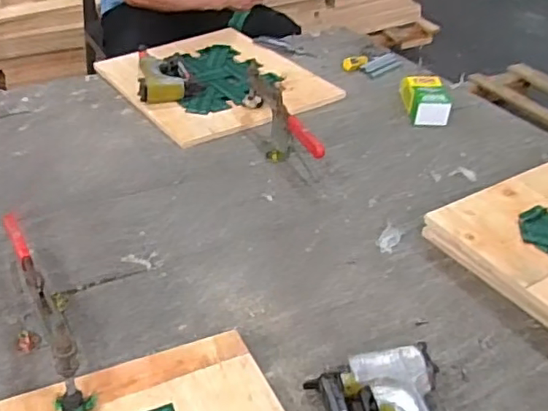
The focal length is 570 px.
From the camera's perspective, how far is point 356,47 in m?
1.45

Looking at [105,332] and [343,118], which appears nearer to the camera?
[105,332]

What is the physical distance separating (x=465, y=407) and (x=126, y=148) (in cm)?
69.1

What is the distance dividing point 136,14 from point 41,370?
117.0cm

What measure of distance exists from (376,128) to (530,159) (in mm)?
269

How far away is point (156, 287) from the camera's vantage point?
0.76 metres

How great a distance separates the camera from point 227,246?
83.9cm

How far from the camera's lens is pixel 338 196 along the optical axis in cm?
95.7

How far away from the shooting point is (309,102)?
1.20 metres

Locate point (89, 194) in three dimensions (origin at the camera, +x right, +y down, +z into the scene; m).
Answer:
(-0.312, -0.018, 0.915)

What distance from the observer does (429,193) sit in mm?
991

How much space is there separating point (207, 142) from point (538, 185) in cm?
54.6

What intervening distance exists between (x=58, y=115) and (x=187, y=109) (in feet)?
0.89

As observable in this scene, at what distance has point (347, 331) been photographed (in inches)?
28.99

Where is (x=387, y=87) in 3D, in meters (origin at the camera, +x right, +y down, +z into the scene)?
(0.241, -0.258, 1.287)

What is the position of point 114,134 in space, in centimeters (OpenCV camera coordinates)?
(-31.6, -13.9, 107.4)

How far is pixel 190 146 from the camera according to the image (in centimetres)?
105.7

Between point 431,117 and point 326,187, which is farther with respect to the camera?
point 431,117

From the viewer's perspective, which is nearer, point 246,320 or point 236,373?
point 236,373

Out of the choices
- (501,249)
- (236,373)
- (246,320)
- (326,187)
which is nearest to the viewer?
(236,373)

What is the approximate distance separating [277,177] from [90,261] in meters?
0.36

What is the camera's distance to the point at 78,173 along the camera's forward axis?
3.138 ft

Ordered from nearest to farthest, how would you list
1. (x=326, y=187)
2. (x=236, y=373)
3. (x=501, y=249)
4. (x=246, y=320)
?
1. (x=236, y=373)
2. (x=246, y=320)
3. (x=501, y=249)
4. (x=326, y=187)
